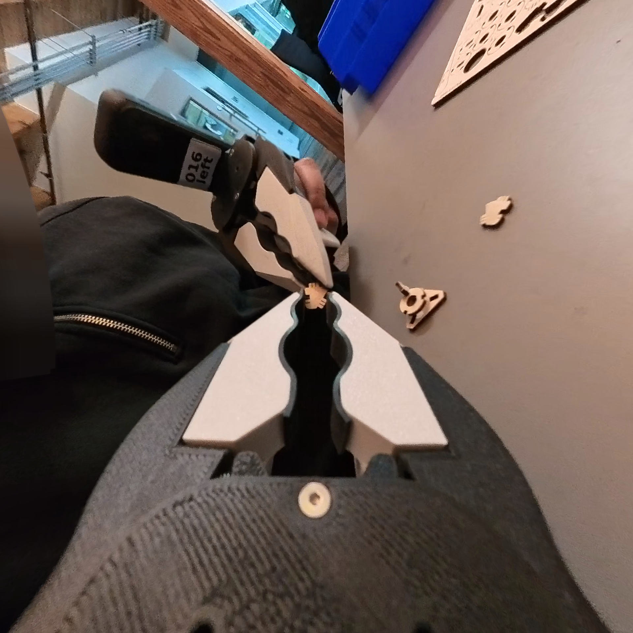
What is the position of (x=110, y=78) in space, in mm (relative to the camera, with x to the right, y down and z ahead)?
(-2515, -2910, 3244)

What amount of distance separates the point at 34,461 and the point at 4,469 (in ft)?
0.039

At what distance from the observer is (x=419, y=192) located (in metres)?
0.217

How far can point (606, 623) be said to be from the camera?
2.75 inches

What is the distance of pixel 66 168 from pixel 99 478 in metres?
4.667

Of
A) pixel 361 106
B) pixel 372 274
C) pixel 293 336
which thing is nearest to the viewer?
pixel 293 336

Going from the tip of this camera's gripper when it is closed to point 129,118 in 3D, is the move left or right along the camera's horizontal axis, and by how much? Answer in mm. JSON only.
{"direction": "left", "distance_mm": 113}

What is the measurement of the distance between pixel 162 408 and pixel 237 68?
82.41 inches

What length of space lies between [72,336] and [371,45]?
0.506 metres

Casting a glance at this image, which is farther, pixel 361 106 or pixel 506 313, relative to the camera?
pixel 361 106

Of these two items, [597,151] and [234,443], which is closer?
[234,443]

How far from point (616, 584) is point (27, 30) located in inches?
182.23

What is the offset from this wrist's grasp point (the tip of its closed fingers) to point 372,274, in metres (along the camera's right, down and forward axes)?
(0.048, -0.022, 0.076)

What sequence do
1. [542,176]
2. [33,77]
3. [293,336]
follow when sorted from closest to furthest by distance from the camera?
[293,336], [542,176], [33,77]

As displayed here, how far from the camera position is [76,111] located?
2.956 meters

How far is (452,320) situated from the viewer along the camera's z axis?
0.474 ft

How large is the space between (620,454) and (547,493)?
2.4 centimetres

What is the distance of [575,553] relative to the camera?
79 millimetres

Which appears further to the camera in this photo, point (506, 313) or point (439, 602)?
point (506, 313)

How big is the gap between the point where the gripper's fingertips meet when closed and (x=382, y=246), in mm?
108

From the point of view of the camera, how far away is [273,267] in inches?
7.05

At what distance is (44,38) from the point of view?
2883mm

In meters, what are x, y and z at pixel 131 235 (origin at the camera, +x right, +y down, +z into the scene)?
(-0.184, -0.080, 0.264)

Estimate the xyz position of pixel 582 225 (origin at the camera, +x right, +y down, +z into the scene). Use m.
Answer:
(0.110, -0.038, 0.109)

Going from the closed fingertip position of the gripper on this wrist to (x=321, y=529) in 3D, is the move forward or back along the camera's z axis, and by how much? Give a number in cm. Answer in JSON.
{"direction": "back", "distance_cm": 10.7}

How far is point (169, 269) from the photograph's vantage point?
266mm

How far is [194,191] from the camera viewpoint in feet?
10.811
